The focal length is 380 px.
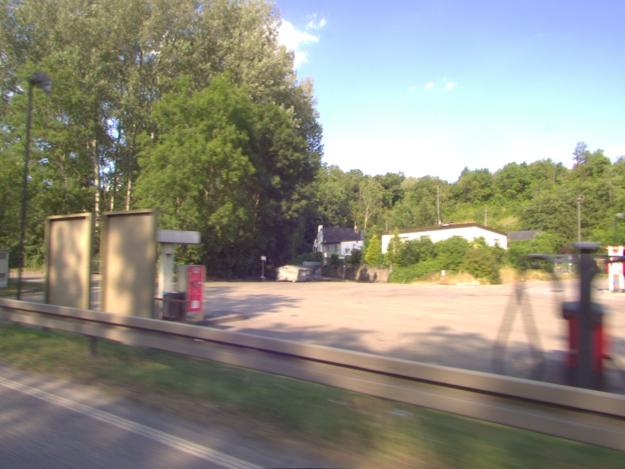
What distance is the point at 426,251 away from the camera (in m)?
48.0

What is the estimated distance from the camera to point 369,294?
2106 centimetres

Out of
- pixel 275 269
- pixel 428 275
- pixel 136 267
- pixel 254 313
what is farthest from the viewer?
pixel 428 275

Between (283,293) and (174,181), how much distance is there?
35.7ft

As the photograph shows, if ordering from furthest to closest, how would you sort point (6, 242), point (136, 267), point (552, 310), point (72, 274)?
1. point (6, 242)
2. point (552, 310)
3. point (72, 274)
4. point (136, 267)

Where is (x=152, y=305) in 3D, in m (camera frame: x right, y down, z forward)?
(-2.50, 1.07, 5.90)

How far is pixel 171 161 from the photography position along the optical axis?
82.1 ft

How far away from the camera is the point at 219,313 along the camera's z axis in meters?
11.5

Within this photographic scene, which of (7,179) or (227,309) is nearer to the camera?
(227,309)

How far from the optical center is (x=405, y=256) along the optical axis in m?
47.0

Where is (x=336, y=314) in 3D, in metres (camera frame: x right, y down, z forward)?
(0.84, 2.66, 13.26)

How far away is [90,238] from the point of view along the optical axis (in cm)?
667

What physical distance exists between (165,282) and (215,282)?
19265 mm

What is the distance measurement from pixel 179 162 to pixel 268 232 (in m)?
10.1

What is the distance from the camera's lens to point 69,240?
6981 mm

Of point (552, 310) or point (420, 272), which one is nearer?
point (552, 310)

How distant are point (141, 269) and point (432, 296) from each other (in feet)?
56.9

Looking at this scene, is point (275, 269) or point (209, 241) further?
point (275, 269)

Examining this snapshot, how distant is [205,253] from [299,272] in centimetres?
840

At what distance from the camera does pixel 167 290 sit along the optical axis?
1014 centimetres

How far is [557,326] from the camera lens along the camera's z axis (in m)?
11.9

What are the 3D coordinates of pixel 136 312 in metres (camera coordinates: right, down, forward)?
(-2.86, 1.22, 6.15)

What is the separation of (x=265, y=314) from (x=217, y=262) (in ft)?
64.7
